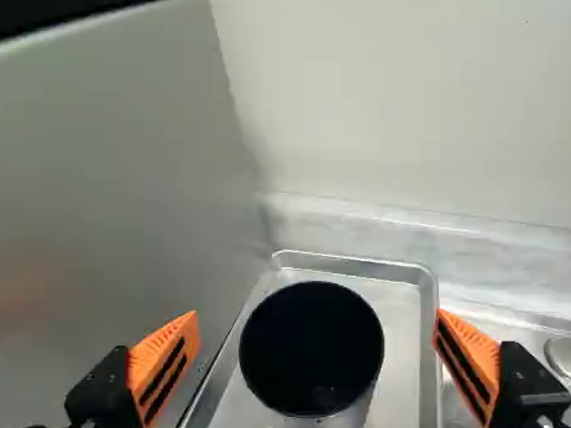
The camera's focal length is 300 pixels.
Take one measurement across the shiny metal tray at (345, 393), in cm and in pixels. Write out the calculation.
True size ≈ 24.2 cm
Edges: (198, 393), (438, 393)
Size in the image = 438 - 198 = 240 px
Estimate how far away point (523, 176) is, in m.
0.311
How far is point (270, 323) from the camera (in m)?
0.207
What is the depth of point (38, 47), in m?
0.129
